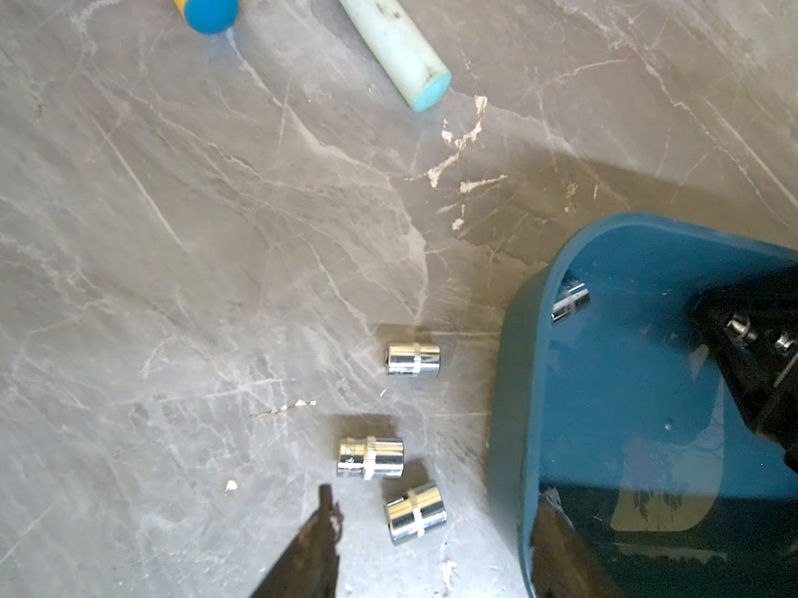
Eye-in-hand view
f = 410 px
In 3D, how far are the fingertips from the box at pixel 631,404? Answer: 173 millimetres
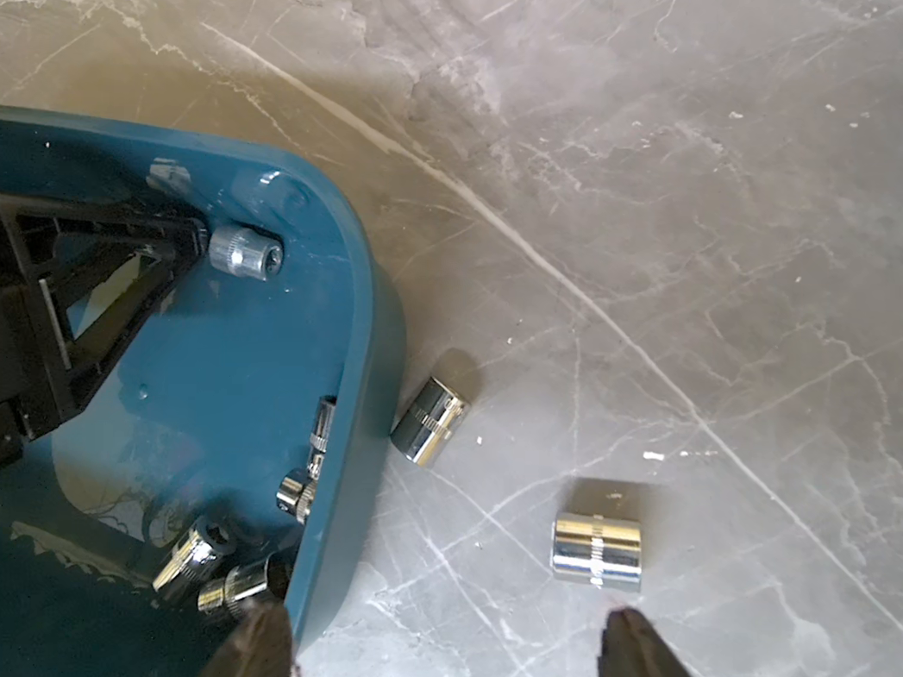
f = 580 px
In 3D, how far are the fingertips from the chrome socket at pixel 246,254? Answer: 166 millimetres
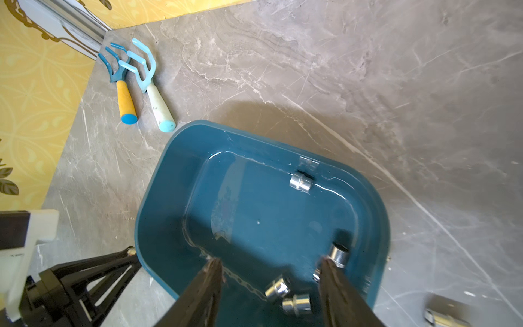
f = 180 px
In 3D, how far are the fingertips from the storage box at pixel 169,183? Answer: 190 millimetres
